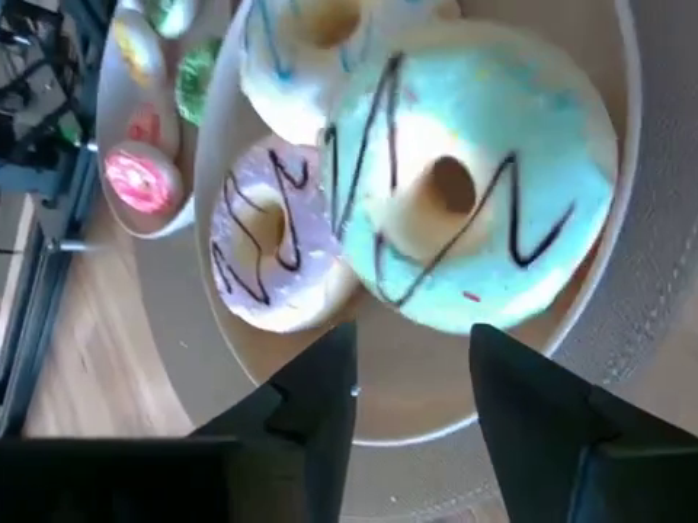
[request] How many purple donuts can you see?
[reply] There is one purple donut.
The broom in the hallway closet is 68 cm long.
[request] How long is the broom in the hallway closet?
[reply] The broom in the hallway closet is 68 cm long.
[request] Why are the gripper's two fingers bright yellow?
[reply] The gripper's two fingers are actually black, not bright yellow.
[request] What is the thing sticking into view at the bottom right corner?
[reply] It is one of the black fingers of the gripper.
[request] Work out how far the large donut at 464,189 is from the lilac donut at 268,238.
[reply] 9.6 centimetres.
